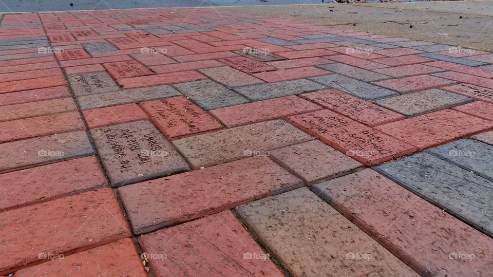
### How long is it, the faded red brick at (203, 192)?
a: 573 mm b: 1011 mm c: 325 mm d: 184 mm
d

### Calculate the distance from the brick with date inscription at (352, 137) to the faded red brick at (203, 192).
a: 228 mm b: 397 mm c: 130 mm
a

